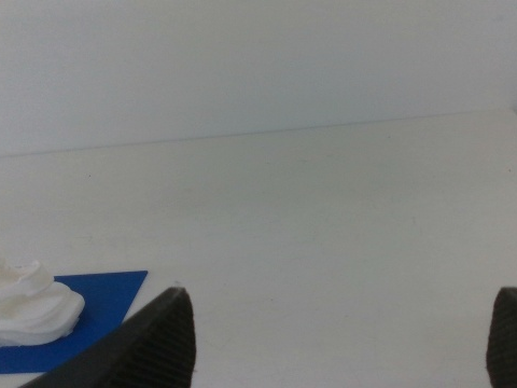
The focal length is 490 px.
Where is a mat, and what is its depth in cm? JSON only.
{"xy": [99, 293], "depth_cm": 39.5}
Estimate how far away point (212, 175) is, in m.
0.562
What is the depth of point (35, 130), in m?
0.650
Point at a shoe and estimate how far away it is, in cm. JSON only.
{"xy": [19, 302], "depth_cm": 35.0}
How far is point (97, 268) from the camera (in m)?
0.427
